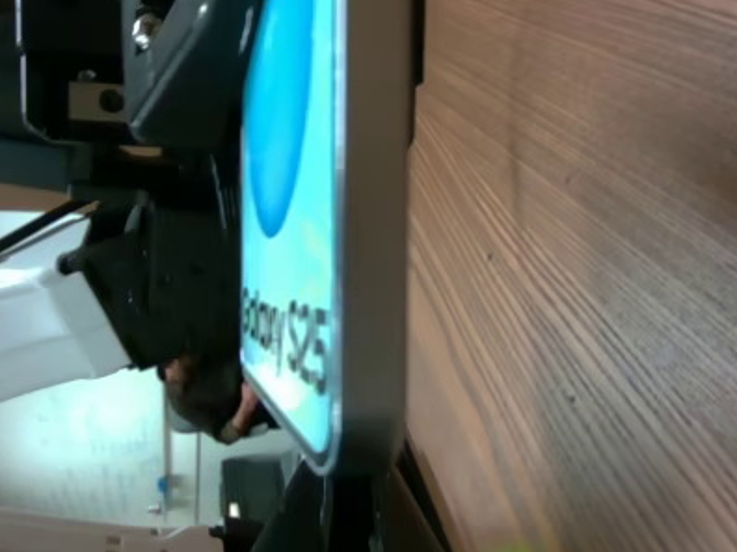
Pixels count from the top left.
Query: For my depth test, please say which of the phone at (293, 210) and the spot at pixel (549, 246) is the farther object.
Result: the spot at pixel (549, 246)
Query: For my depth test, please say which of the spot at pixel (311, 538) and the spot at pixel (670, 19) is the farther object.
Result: the spot at pixel (670, 19)
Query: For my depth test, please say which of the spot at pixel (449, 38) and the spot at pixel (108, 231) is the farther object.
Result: the spot at pixel (449, 38)
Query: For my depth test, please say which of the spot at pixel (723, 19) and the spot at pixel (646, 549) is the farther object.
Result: the spot at pixel (646, 549)
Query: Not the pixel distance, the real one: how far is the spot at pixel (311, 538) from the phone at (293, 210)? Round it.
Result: 4cm
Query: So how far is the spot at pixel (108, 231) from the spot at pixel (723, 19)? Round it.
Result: 24cm
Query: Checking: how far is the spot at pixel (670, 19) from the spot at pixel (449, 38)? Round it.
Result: 20cm
